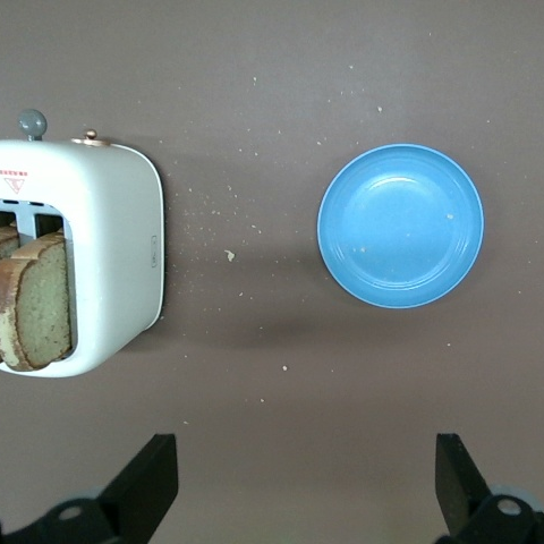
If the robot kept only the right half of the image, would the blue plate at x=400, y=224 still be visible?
Yes
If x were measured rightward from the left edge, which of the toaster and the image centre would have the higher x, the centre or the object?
The centre
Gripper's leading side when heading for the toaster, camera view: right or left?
Left
